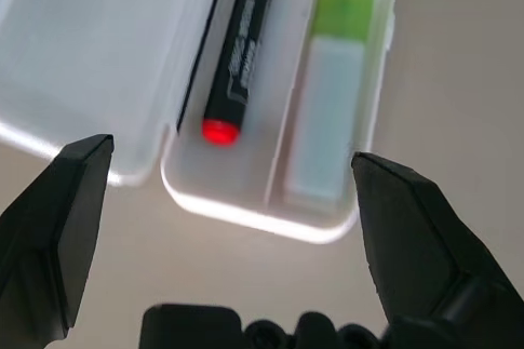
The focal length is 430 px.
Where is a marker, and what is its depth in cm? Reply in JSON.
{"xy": [223, 119], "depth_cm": 19.0}
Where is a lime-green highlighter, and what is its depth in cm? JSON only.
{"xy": [340, 27], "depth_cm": 20.3}
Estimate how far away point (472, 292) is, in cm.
7.4
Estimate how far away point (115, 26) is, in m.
0.167
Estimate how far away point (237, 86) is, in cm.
19.3
